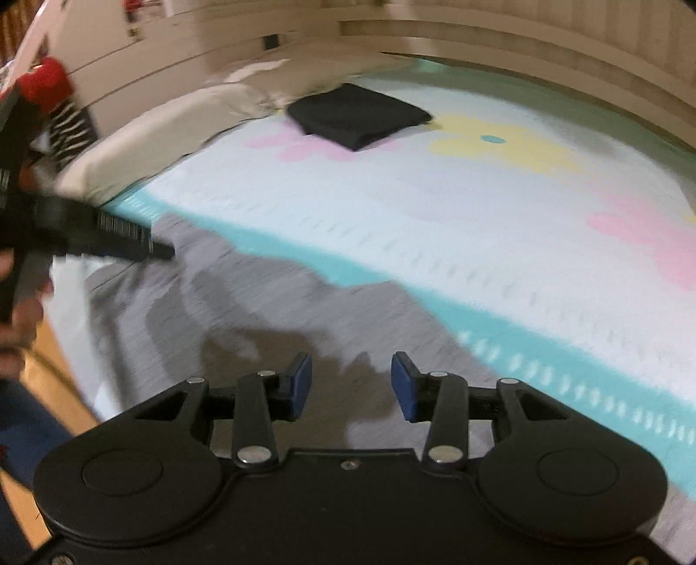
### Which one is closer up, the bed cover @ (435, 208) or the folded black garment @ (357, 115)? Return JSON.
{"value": "bed cover"}

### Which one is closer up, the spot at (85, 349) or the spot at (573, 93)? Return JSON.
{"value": "spot at (85, 349)"}

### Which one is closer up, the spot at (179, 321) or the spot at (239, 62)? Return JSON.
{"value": "spot at (179, 321)"}

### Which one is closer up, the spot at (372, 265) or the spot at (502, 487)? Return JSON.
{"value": "spot at (502, 487)"}

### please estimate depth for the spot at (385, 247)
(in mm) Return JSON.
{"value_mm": 371}

